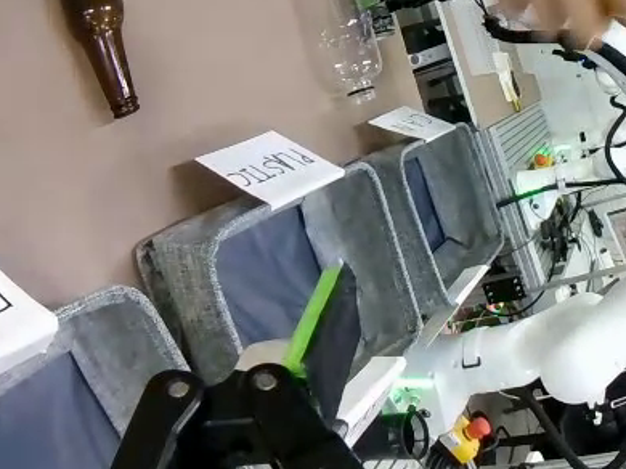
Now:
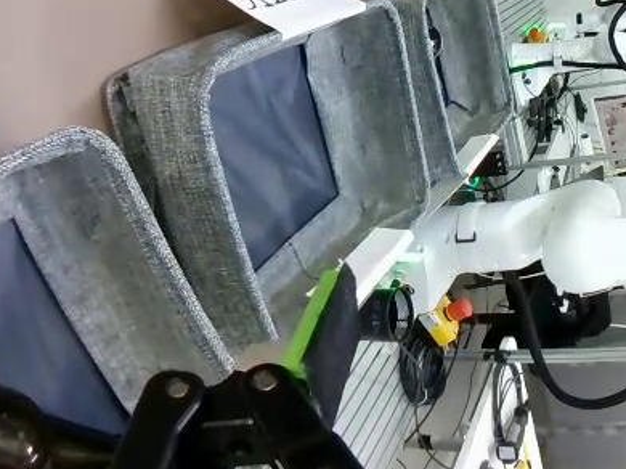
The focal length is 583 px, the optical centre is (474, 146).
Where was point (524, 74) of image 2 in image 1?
[531, 200]
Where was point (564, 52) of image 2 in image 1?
[567, 173]
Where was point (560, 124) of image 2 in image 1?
[576, 242]
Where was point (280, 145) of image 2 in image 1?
[285, 291]
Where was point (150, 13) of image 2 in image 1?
[167, 191]
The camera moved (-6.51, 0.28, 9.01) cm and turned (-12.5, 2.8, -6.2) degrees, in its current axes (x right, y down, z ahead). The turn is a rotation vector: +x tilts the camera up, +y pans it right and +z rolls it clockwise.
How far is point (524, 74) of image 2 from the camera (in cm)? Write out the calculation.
Match in image 1: (531, 200)
Lens distortion: small
Without the rotation = (531, 200) rotated by (12.5, -2.8, 6.2) degrees = (503, 77)
Shift in x = 503 - 524 = -21 px
Pixels from centre = 503 - 474 = 29 px
Depth = (focal length · move right - pixels from centre · move ahead) / shift = (583 · (-6.51) - 29 · 9.01) / (-21) = (-3795.33 - 261.29) / (-21) = -4056.62 / (-21) = 193.2 cm
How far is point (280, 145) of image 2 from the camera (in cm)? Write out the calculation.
Match in image 1: (285, 291)
Lens distortion: too large to triangulate
Estimated depth ≈ 50.7 cm
